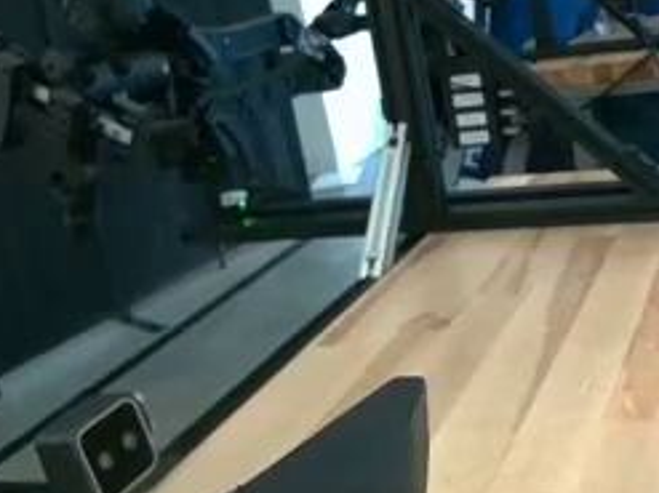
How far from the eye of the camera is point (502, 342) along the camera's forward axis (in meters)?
0.57

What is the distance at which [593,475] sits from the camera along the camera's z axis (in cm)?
40.3

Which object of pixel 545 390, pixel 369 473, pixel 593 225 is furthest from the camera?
pixel 593 225

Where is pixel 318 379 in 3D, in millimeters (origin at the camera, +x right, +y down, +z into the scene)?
(-5, 88, 586)

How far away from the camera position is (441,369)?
1.824 ft

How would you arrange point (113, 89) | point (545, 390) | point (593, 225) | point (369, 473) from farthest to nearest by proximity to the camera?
point (113, 89) > point (593, 225) > point (545, 390) > point (369, 473)

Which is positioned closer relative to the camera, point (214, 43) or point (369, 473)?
point (369, 473)

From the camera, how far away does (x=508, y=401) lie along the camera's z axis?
1.627ft

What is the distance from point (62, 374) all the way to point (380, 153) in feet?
8.17

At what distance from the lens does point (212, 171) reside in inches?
38.36

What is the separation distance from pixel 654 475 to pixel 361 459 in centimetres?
35.3

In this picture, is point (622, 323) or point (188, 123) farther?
point (188, 123)

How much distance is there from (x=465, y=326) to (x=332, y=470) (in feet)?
1.78

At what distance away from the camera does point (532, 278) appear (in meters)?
0.67

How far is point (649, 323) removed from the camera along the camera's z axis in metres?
0.55

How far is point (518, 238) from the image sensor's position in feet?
2.52

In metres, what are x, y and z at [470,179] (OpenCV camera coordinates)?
(0.154, -0.072, 0.931)

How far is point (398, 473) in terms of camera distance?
0.09m

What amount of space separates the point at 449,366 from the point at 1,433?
2.55 metres

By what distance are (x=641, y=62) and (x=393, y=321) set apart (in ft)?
4.65

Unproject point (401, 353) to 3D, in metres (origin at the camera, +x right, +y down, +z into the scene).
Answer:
(0.050, 0.073, 0.593)

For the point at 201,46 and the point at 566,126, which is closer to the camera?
the point at 566,126

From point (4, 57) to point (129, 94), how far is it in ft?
0.35
